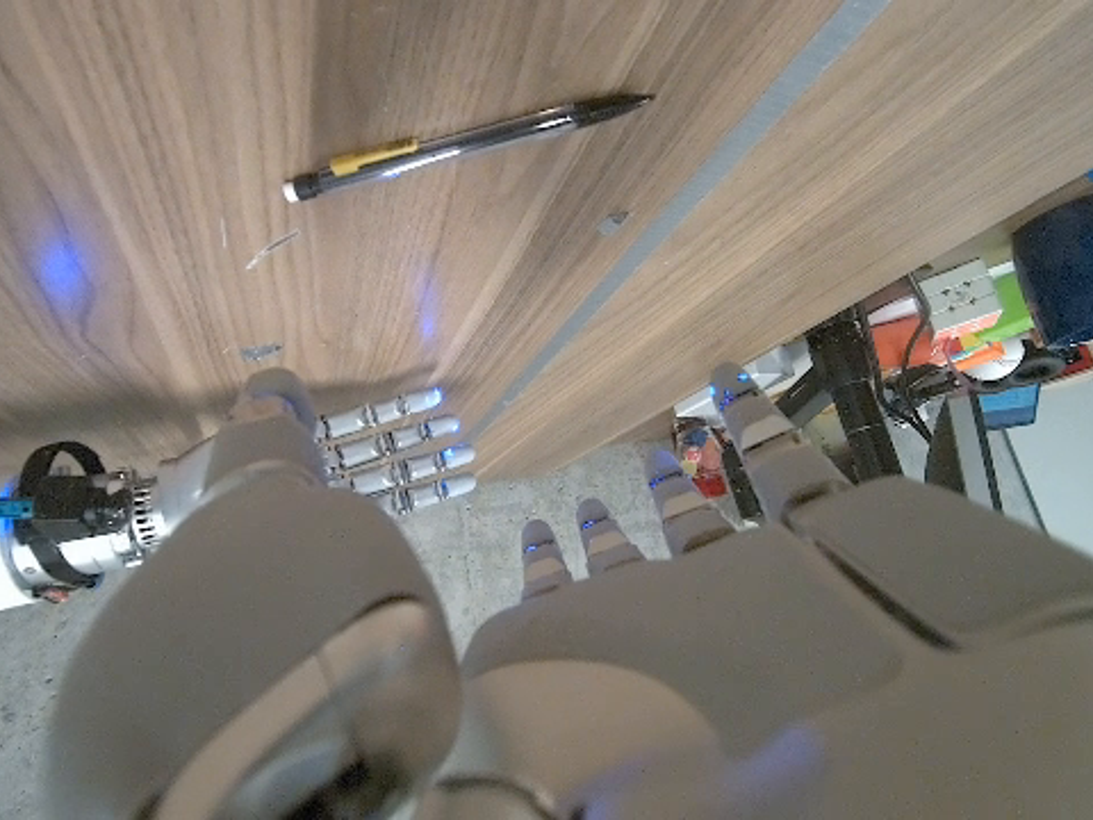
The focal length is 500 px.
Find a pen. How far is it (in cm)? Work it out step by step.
Location: (406, 156)
Edge pixels: (282, 188), (639, 95)
Apparent size = √((639 - 282)² + (188 - 95)²) = 369 px
Actual size ≈ 14.4 cm
Depth = focal length · actual size / apparent size = 500 · 14.4 / 369 = 19.5 cm
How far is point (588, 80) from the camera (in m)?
0.185
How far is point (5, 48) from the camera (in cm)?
14.2
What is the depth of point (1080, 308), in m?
0.438
